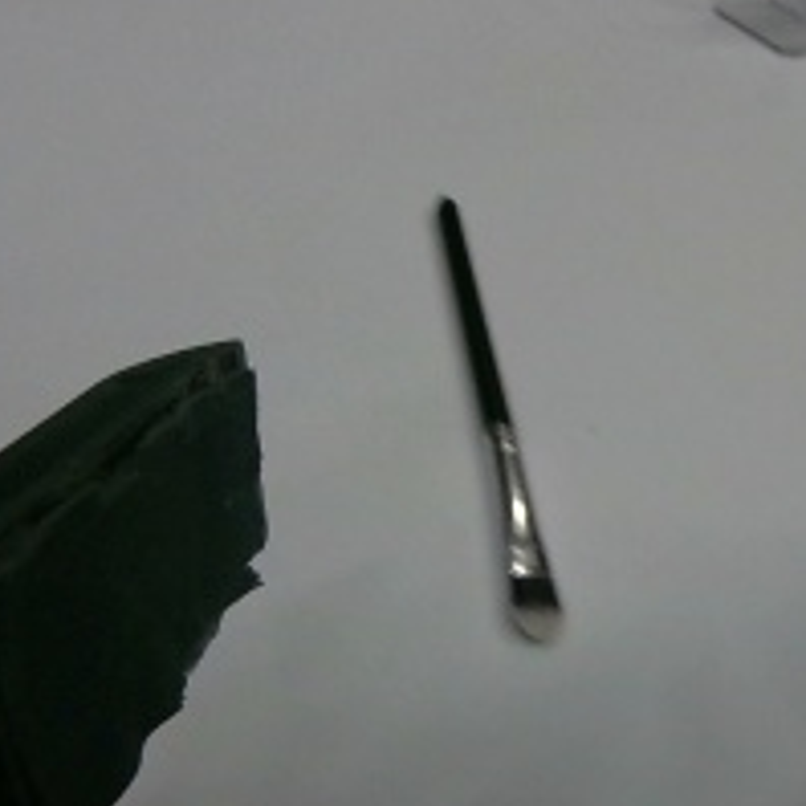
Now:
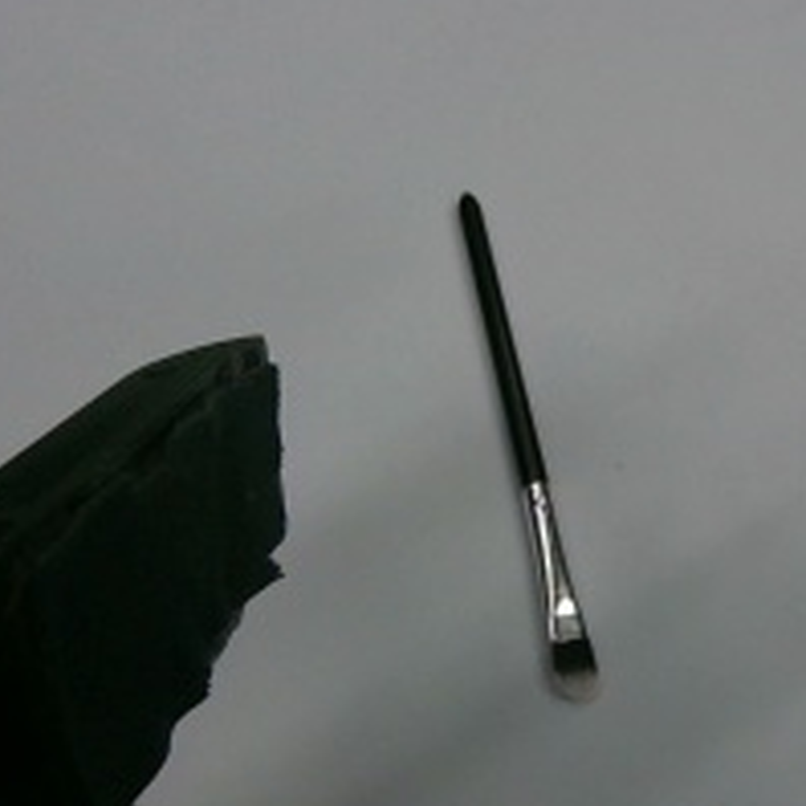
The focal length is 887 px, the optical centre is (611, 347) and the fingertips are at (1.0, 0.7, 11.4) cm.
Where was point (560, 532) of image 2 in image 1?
[526, 478]
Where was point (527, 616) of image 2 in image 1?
[486, 554]
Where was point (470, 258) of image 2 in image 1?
[446, 250]
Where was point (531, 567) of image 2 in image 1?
[490, 508]
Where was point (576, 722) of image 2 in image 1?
[535, 665]
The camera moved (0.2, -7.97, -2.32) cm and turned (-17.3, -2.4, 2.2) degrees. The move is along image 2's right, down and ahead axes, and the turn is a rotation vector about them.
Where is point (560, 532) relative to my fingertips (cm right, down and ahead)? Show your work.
In image 1: (526, 478)
Lens distortion: small
Without the rotation = (526, 478) rotated by (17.3, 2.4, -2.2) degrees = (563, 211)
Shift in y = 211 - 532 = -321 px
Pixels from centre = 211 - 347 = -136 px
Depth = (focal length * move down - pixels from centre * move ahead) / shift = (887 * (-7.97) - (-136) * (-2.32)) / (-321) = (-7069.39 - 315.52) / (-321) = -7384.91 / (-321) = 23.0 cm
Right of the camera = (x - centre x) * depth / focal length = (560 - 611) * 23.0 / 887 = -1.3 cm
Down from the camera = (y - centre y) * depth / focal length = (532 - 347) * 23.0 / 887 = 4.8 cm
Offset = (right, down, depth) - fingertips = (-1.3, 4.8, 23.0) - (1.0, 0.7, 11.4) = (-2.3, 4.1, 11.6) cm
Would closing now pinch that exact spot? no
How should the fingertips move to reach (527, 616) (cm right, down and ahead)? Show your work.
In image 1: (486, 554)
Lens distortion: small
Without the rotation = (486, 554) rotated by (17.3, 2.4, -2.2) degrees = (529, 286)
Shift in y = 286 - 616 = -330 px
Pixels from centre = 286 - 347 = -61 px
Depth = (focal length * move down - pixels from centre * move ahead) / shift = (887 * (-7.97) - (-61) * (-2.32)) / (-330) = (-7069.39 - 141.52) / (-330) = -7210.91 / (-330) = 21.9 cm
Right of the camera = (x - centre x) * depth / focal length = (527 - 611) * 21.9 / 887 = -2.1 cm
Down from the camera = (y - centre y) * depth / focal length = (616 - 347) * 21.9 / 887 = 6.6 cm
Offset = (right, down, depth) - fingertips = (-2.1, 6.6, 21.9) - (1.0, 0.7, 11.4) = (-3.1, 5.9, 10.5) cm
Would closing now pinch that exact spot? no
